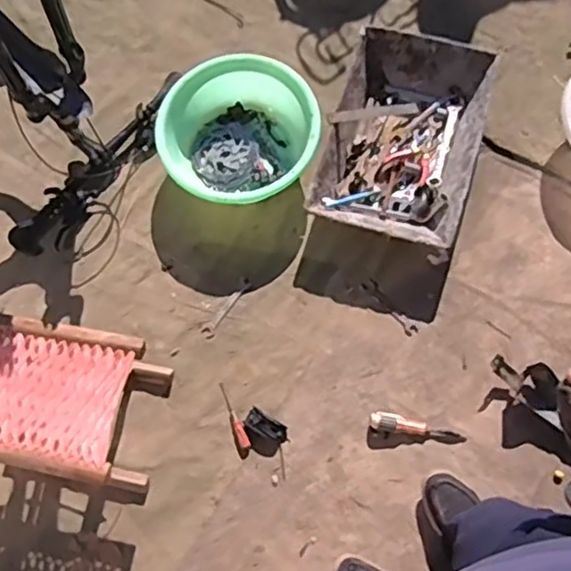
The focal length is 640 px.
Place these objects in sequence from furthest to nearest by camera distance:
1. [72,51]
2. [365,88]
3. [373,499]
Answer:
[365,88]
[373,499]
[72,51]

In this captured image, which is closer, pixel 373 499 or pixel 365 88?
pixel 373 499

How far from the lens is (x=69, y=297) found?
140.8 cm

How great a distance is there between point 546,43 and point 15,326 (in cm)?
133.7

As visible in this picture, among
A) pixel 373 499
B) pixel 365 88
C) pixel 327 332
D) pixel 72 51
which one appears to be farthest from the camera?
pixel 365 88

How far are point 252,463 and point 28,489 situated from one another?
1.539 ft

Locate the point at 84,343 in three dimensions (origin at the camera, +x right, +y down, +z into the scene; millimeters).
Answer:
(-349, 102, 1088)

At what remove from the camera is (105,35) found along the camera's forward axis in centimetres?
158.7

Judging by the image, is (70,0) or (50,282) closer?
(50,282)

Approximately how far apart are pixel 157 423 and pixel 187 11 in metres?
1.01

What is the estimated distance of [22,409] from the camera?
3.459 feet

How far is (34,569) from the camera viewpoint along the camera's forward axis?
1246 millimetres

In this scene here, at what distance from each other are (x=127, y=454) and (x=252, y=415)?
0.27 m

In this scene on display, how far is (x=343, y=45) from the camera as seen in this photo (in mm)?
1575

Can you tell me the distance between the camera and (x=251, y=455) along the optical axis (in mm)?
1300

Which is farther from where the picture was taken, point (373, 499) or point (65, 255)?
point (65, 255)

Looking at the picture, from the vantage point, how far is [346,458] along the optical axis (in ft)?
4.17

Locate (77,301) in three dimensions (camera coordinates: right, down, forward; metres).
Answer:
(-0.467, 0.036, 1.408)

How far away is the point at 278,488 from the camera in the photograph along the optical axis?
1.28m

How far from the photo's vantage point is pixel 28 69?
45.67 inches

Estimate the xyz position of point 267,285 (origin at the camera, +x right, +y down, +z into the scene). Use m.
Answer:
(-0.042, 0.003, 1.419)

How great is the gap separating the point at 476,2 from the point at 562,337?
0.82 metres

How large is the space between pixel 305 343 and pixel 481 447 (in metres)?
0.40
